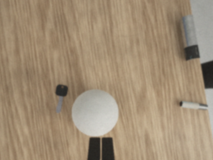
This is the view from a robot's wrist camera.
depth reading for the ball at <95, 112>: 19.9 centimeters
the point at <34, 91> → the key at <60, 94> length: 4.3 centimeters
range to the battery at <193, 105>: 26.6 centimeters
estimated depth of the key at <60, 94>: 26.1 centimeters
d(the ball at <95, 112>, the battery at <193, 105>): 17.1 centimeters
